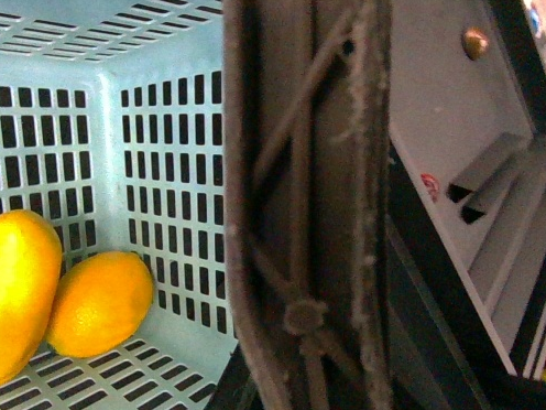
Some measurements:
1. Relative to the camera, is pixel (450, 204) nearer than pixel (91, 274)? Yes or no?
No.
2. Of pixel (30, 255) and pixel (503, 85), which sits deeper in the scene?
pixel (503, 85)
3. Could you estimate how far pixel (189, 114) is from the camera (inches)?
11.3
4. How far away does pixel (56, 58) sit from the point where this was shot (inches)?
11.7
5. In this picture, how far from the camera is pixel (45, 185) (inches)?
12.1
